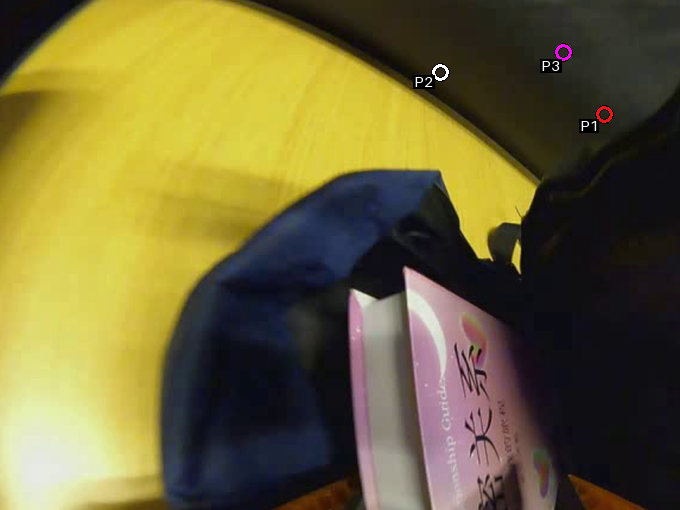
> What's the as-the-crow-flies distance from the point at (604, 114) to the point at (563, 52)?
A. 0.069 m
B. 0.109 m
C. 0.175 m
B
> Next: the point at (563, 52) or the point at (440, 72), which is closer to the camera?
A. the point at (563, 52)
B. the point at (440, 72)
A
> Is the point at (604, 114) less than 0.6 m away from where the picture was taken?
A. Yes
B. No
A
